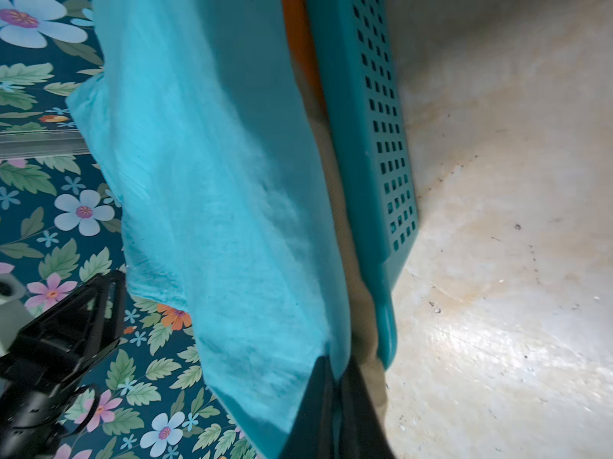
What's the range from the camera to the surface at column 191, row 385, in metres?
Approximately 0.704 m.

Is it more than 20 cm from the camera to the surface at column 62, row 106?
Yes

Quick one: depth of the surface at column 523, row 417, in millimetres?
177 mm or so.

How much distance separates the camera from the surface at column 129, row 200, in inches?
Looks like 9.4 in.

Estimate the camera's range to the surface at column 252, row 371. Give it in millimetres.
131 mm, roughly.

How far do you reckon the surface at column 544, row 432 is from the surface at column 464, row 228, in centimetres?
14.4 cm

